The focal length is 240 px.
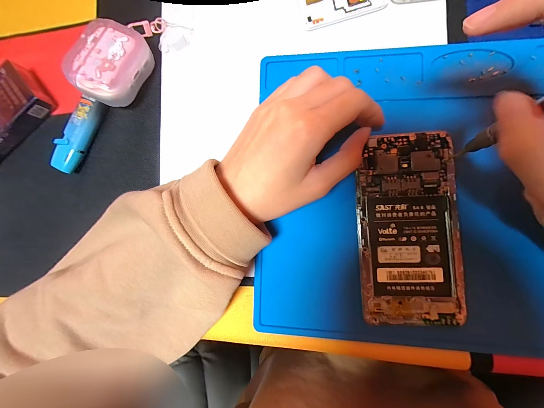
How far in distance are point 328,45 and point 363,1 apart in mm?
44

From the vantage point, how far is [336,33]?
0.198 metres

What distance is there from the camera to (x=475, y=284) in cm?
17.8

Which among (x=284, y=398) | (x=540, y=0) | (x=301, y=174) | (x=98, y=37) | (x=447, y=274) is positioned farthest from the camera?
(x=284, y=398)

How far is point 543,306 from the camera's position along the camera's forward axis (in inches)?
6.77

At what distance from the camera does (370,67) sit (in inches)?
7.64

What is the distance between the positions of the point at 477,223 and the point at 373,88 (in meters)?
0.129

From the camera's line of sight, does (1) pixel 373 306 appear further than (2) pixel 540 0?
Yes

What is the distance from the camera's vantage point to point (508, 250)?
0.573 ft

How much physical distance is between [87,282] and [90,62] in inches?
6.67

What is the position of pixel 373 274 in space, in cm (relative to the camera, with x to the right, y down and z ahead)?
(7.7, 5.3, 18.2)

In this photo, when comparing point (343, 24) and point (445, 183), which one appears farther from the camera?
point (343, 24)

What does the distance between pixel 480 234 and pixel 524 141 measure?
9.4 cm

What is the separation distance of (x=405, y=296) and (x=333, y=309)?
0.179ft

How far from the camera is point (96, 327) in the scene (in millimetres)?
168

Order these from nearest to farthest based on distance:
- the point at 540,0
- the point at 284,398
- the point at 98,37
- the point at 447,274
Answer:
the point at 540,0 < the point at 447,274 < the point at 98,37 < the point at 284,398

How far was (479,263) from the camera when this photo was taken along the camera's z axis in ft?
0.583

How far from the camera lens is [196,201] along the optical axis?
15.1cm

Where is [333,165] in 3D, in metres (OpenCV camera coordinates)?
(0.041, -0.026, 0.160)

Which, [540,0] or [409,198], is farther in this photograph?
[409,198]

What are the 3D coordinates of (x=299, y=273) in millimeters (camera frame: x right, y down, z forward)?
(23, 58, 202)

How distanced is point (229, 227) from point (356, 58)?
169mm

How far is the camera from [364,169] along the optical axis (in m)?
0.185
